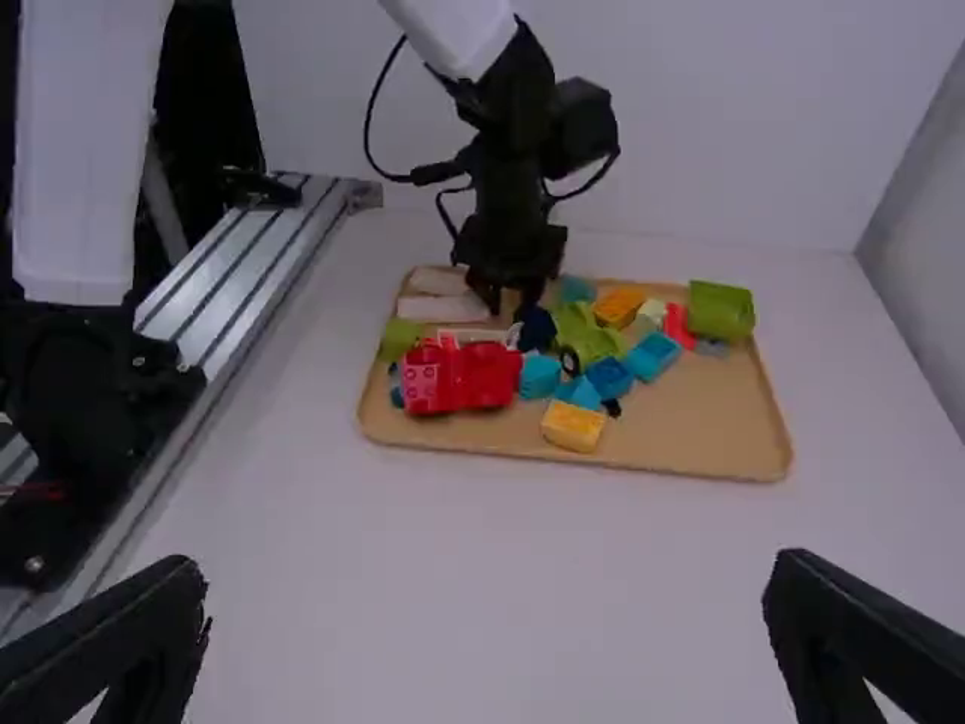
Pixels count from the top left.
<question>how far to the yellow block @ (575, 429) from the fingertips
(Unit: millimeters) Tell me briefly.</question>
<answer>approx 408 millimeters</answer>
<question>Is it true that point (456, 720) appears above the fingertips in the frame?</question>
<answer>No.</answer>
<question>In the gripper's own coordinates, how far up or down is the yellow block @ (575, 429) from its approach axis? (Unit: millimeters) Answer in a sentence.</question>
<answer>Move the gripper 189 millimeters down.</answer>
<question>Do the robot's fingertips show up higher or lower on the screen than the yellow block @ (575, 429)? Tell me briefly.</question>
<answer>In the picture, the robot's fingertips appear lower than the yellow block @ (575, 429).</answer>
